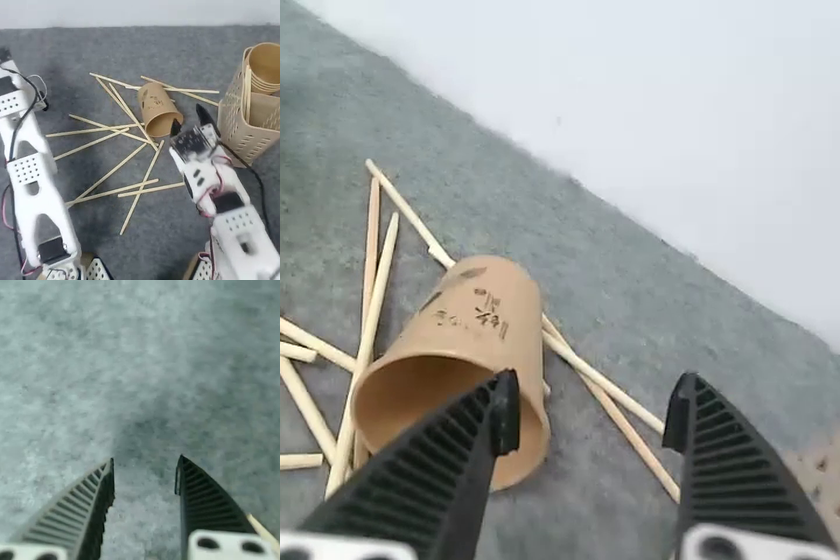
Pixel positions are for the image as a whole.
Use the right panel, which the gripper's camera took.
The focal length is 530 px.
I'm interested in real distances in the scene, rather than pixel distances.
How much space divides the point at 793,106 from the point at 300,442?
355 millimetres

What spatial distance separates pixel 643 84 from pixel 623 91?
0.053 ft

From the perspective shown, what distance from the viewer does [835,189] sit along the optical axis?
15.08 inches

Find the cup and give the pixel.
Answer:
(455,361)

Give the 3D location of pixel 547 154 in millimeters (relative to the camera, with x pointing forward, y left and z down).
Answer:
(458, 11, -109)

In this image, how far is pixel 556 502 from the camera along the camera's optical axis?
253 millimetres

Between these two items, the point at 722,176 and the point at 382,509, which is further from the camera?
the point at 722,176

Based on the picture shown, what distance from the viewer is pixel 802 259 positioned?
0.419 m

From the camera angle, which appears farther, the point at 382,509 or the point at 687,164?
the point at 687,164

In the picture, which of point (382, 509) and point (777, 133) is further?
point (777, 133)

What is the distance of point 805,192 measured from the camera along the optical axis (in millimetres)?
392

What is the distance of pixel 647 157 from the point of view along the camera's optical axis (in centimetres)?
42.6

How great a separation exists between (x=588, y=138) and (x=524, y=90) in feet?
0.216

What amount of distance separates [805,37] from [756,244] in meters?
0.153

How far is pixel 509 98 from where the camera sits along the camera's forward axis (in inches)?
17.49

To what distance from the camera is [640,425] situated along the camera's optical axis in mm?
299

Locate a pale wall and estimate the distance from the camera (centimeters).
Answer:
(701, 118), 39.3 centimeters

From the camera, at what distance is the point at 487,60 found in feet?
1.420

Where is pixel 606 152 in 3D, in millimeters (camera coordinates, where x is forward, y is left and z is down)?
(437, -39, -105)
